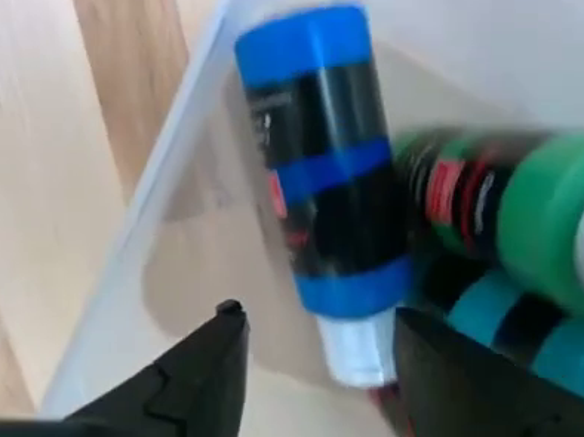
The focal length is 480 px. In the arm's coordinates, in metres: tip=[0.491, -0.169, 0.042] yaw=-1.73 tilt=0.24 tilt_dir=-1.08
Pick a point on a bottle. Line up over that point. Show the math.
Bottle: pixel (304, 54)
Spot straight below the gripper: (316, 315)
Error right in the image ≈ -0.004 m
Error up in the image ≈ 0.059 m
Image right, in the arm's axes = (cos(yaw), sin(yaw)) = (cos(-1.73), sin(-1.73)) = (-0.159, -0.987)
Image up, in the arm's axes = (-sin(yaw), cos(yaw)) = (0.987, -0.159)
Move = error right × image right + error up × image up = -0.004 × (-0.159, -0.987) + 0.059 × (0.987, -0.159) = (0.059, -0.005) m
New position = tip + move = (0.491, -0.169) + (0.059, -0.005) = (0.550, -0.174) m
Length of the move = √(0.059² + (-0.005)²) = 0.059 m
Already lined up (within 0.02 m)? 0.059 ≥ 0.02, so no
